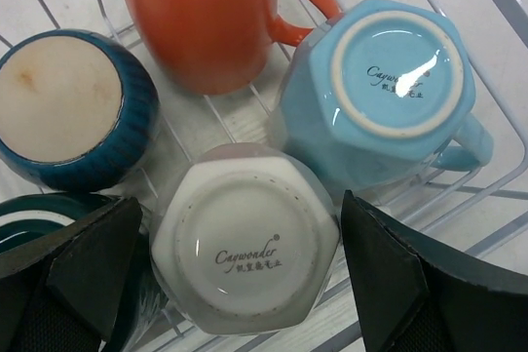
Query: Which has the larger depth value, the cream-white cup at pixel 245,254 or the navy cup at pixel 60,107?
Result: The navy cup
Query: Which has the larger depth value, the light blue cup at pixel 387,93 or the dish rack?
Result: The dish rack
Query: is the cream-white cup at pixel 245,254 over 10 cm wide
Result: No
